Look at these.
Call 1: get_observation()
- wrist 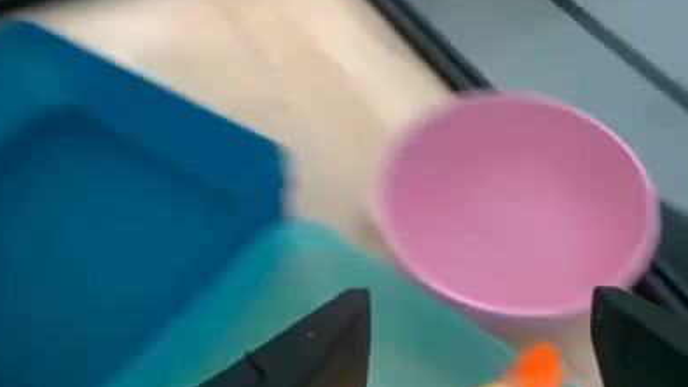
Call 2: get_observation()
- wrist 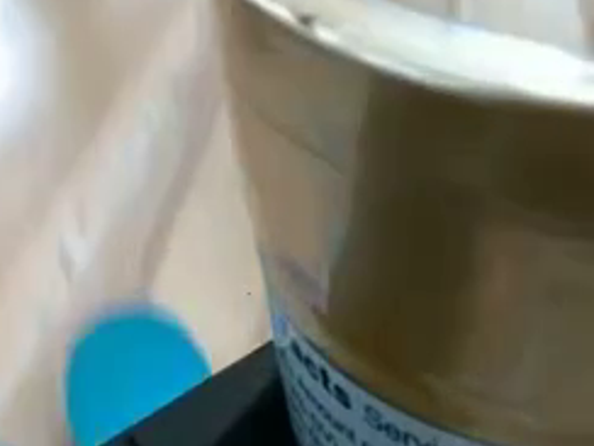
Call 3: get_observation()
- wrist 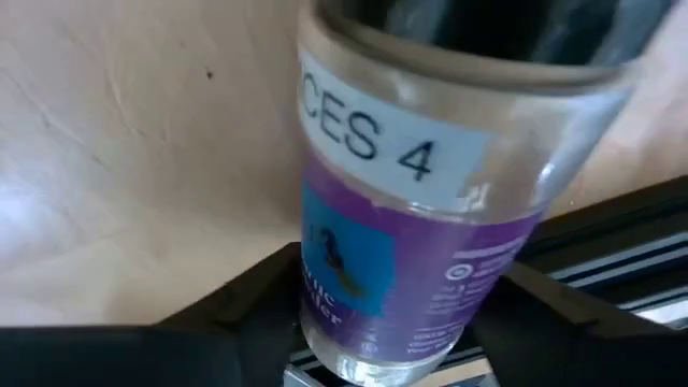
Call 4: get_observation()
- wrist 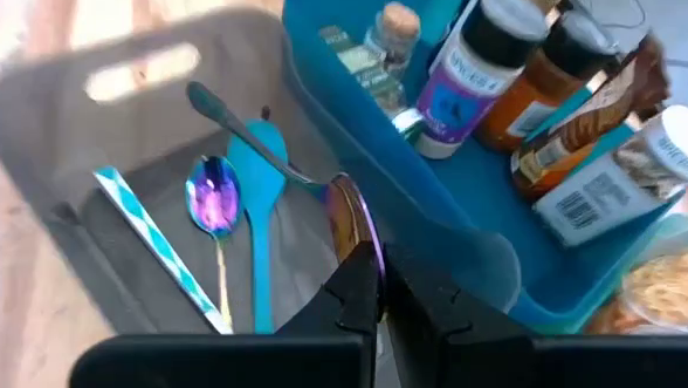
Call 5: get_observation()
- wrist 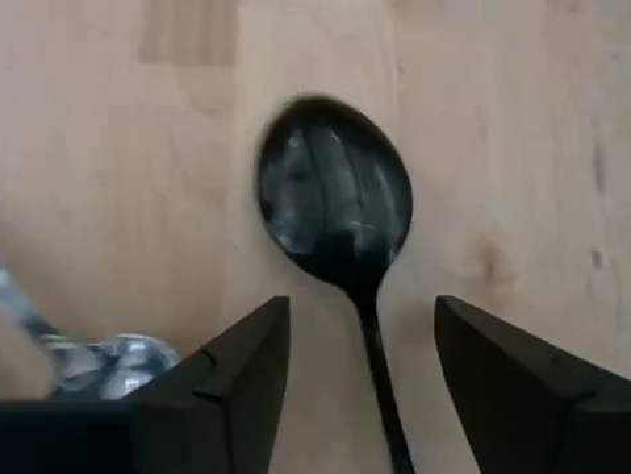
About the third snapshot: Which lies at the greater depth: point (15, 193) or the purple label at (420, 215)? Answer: point (15, 193)
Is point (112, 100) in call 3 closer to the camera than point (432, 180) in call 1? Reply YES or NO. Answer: YES
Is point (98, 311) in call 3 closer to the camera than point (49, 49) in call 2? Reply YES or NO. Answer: YES
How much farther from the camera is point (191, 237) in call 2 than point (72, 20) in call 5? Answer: 16.4 centimetres
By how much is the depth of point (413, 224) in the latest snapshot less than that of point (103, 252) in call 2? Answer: 16.3 centimetres
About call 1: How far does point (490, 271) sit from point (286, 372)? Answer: 27.3 centimetres
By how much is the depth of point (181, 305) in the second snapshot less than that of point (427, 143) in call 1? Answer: 7.4 centimetres
